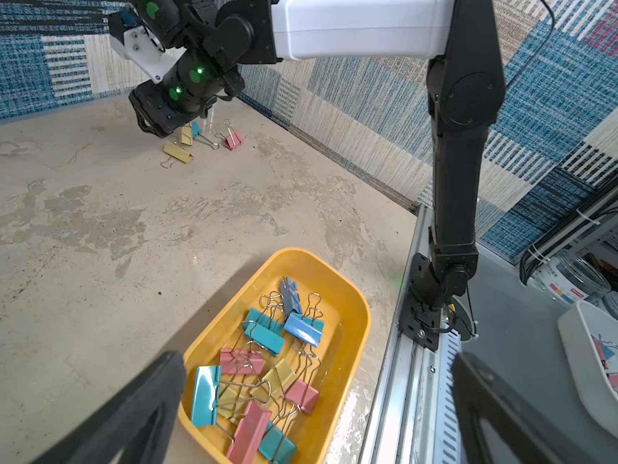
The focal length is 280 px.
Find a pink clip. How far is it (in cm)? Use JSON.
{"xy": [235, 360], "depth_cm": 32.7}
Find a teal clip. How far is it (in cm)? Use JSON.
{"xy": [207, 377], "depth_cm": 29.5}
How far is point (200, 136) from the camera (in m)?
0.623
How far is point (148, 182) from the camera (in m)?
0.484
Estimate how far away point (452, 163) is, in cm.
36.6
